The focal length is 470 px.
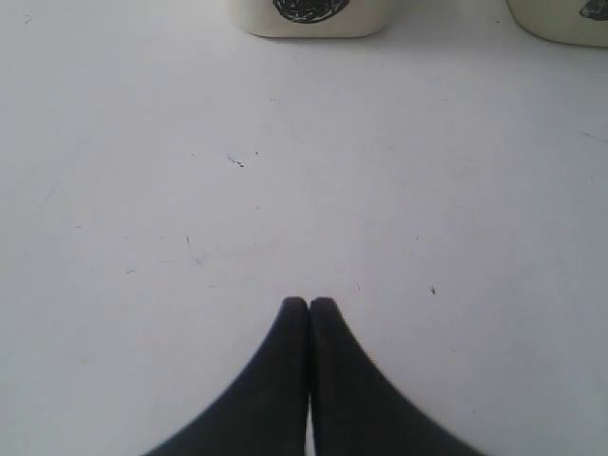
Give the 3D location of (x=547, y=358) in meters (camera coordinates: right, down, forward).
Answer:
(0.120, 0.074, 0.231)

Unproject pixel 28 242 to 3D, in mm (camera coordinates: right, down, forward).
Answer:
(-149, 19, 256)

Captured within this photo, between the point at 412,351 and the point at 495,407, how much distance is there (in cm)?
4.2

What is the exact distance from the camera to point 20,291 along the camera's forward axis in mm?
236

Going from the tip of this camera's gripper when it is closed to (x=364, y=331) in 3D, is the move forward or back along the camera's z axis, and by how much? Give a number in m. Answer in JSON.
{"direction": "forward", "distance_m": 0.114}

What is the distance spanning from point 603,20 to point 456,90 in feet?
0.521

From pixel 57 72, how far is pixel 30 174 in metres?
0.116

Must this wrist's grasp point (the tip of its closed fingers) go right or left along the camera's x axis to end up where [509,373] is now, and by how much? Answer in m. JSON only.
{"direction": "right", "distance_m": 0.097}

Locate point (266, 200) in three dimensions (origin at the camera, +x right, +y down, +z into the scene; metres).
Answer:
(-0.022, -0.004, 0.290)

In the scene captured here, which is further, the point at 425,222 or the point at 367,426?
the point at 425,222

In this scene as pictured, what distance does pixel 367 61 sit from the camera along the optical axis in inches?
16.30

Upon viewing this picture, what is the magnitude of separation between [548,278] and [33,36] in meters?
0.431

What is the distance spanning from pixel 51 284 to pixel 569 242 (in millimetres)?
293

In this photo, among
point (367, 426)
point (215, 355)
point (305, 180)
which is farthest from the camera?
point (305, 180)

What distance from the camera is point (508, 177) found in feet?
1.059

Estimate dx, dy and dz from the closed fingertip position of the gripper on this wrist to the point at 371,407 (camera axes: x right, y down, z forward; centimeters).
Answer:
(0.9, -0.2, -4.9)

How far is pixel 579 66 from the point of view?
43.5cm

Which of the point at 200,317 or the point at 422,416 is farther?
the point at 200,317

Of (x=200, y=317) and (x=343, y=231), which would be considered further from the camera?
(x=343, y=231)

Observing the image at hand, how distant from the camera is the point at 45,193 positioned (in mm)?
281

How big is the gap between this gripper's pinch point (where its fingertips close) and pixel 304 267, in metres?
0.138

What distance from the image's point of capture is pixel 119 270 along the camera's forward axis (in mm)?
248

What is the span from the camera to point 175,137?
325 millimetres

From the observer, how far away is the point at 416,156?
33.1 centimetres

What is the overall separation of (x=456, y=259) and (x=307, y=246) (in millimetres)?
86

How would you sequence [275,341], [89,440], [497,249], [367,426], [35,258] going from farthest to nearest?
[497,249] > [35,258] > [89,440] > [275,341] > [367,426]

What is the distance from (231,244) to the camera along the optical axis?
0.265 metres
